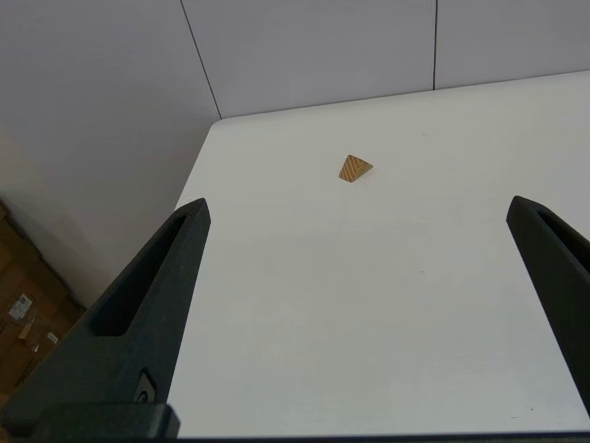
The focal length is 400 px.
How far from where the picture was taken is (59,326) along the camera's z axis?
1176mm

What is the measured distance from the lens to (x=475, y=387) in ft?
0.992

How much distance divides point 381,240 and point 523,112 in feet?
1.163

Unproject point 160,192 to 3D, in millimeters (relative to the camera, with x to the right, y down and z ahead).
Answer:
(-296, -63, 916)

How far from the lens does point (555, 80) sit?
649mm

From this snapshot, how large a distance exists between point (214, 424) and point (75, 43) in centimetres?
67.9

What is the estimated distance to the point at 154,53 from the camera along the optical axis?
711mm

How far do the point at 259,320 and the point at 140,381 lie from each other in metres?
0.330

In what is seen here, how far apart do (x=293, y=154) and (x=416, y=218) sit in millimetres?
239

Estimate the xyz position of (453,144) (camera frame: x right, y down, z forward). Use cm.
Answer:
(23.3, -11.2, 56.2)

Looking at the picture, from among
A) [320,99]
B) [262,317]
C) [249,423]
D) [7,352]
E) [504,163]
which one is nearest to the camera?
[249,423]

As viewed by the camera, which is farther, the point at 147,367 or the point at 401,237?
the point at 401,237

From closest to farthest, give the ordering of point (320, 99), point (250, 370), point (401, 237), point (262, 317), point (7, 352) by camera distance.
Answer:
point (250, 370) < point (262, 317) < point (401, 237) < point (320, 99) < point (7, 352)

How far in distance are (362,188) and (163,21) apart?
44.1 cm

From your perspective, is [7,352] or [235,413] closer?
[235,413]

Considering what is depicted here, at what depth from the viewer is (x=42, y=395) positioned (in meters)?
0.066

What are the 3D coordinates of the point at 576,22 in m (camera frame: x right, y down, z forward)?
(0.463, -0.329, 0.608)

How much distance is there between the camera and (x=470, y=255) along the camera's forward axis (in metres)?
0.404

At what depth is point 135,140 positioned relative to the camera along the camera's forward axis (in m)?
0.831

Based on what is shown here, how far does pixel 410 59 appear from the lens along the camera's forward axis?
671 millimetres

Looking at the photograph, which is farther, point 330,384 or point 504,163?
point 504,163

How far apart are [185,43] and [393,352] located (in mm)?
608

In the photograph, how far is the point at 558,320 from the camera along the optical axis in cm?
8.8
